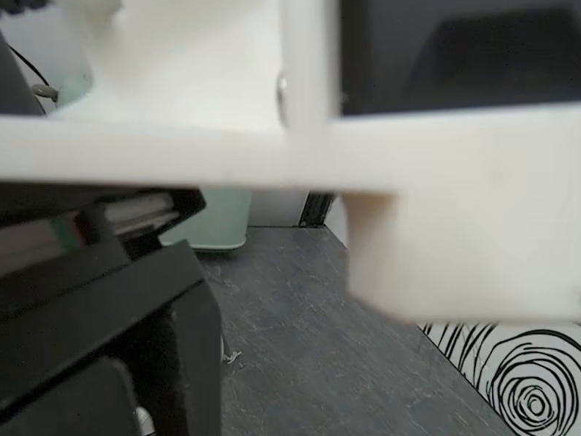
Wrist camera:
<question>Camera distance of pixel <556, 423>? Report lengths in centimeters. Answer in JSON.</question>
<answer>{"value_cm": 52.7}</answer>
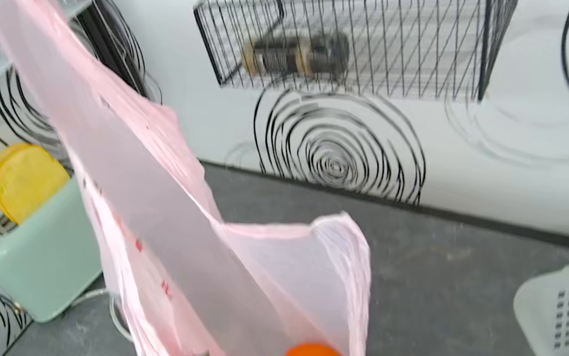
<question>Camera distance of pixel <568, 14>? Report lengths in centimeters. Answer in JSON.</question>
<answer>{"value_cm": 47.6}</answer>
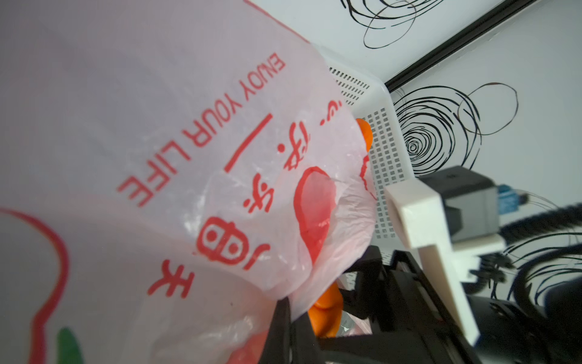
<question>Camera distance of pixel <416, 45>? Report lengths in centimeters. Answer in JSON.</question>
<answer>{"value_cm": 55.7}</answer>
